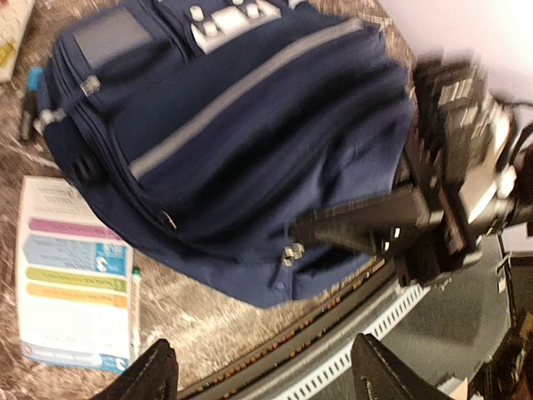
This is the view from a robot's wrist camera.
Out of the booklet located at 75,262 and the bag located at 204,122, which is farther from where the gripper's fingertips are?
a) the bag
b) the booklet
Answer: b
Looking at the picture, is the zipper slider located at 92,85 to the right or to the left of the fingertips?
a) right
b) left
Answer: b
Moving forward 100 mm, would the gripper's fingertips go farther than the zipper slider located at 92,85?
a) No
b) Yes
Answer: a
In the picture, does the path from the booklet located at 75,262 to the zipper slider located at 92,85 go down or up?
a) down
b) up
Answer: b
